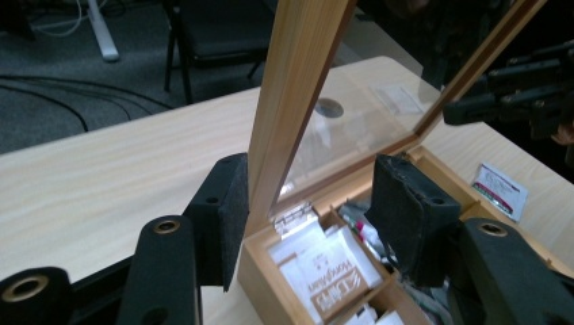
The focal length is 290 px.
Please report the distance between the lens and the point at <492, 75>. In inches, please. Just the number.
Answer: 10.7
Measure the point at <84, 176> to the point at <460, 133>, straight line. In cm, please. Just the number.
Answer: 53.2
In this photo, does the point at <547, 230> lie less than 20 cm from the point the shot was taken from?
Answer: no
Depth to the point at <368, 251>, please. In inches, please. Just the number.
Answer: 9.0
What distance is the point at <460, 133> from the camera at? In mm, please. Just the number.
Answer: 480
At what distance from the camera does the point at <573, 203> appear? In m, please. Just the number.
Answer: 0.415
